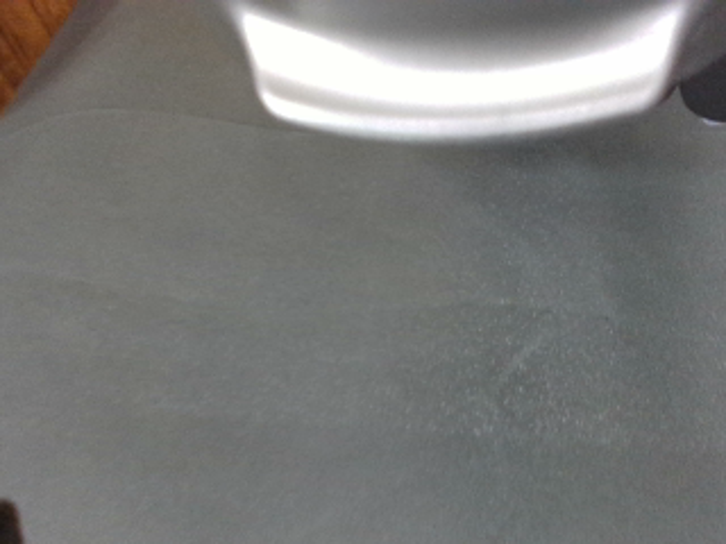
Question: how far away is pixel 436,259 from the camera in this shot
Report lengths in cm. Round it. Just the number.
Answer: 33

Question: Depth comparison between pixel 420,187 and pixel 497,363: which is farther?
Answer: pixel 420,187

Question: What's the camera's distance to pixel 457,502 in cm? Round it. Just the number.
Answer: 26

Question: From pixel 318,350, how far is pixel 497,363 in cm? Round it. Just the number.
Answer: 8

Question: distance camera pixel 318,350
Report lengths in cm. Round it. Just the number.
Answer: 32

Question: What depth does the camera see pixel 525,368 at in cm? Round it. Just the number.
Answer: 29

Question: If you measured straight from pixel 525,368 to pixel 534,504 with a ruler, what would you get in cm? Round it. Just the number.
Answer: 6

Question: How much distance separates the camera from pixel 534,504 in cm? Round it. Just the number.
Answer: 26

